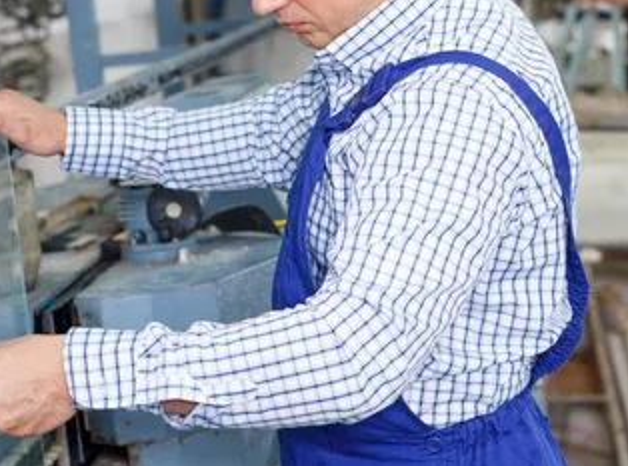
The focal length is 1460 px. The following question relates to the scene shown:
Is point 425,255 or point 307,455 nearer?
point 425,255

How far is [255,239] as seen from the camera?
202cm

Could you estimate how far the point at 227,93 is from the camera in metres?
2.38

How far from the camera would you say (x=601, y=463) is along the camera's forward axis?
3.95 metres

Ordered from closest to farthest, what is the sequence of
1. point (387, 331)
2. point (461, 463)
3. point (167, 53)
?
point (387, 331), point (461, 463), point (167, 53)

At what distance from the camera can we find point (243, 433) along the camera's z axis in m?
1.87

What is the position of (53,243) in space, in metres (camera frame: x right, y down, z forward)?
(-0.38, 0.01, 2.13)

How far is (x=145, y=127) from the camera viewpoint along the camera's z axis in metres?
1.86

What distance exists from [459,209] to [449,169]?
0.04m

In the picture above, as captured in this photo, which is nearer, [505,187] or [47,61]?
[505,187]

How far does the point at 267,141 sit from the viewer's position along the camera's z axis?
73.3 inches

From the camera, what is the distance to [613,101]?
3.98m

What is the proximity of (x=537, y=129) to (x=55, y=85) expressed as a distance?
3.02 meters

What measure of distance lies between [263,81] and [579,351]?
63.7 inches

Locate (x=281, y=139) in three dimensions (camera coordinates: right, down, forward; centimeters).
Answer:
(-4, -12, 186)

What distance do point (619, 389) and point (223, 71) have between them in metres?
1.55

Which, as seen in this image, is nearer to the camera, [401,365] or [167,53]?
[401,365]

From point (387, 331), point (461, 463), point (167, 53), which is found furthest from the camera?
point (167, 53)

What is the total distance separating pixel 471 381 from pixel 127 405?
0.40 m

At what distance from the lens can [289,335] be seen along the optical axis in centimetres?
123

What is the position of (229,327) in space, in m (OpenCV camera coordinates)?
(-0.07, 0.08, 1.28)

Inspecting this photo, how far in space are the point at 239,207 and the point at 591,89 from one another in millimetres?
2572

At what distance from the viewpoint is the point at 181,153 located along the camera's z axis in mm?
1863
